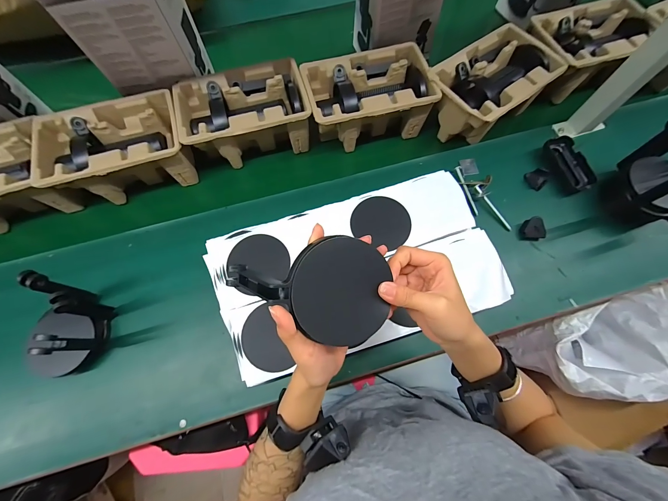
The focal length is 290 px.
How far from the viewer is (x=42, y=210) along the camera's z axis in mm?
532

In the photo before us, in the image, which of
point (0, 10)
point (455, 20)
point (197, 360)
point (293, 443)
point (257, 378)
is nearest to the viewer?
point (293, 443)

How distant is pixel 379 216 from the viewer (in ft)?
1.512

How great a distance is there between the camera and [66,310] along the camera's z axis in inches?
15.14

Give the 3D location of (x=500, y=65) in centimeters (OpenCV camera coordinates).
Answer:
(31.9, -35.5, 55.0)

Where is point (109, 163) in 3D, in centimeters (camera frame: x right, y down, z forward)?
(-35.5, -13.7, 45.3)

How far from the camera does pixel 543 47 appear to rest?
0.532m

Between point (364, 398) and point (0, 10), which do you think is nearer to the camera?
point (364, 398)

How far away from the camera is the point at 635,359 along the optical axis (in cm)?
70.5

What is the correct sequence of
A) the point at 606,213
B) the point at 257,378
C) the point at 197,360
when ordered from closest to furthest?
the point at 257,378
the point at 197,360
the point at 606,213

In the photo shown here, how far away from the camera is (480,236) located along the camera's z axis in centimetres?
44.5

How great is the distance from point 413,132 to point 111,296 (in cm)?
62.8

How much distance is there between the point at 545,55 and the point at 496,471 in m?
0.660

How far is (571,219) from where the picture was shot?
50.9 centimetres

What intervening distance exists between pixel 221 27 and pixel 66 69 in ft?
1.441

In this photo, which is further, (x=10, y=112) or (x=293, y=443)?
(x=10, y=112)

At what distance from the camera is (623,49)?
50.3 centimetres

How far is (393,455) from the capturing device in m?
0.277

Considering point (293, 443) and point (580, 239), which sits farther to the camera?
point (580, 239)

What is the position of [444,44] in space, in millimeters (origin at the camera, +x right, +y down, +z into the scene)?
(349, -653, 907)

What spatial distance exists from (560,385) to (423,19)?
34.53 inches

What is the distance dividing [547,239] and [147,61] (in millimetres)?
755

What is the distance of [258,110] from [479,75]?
40.3 cm
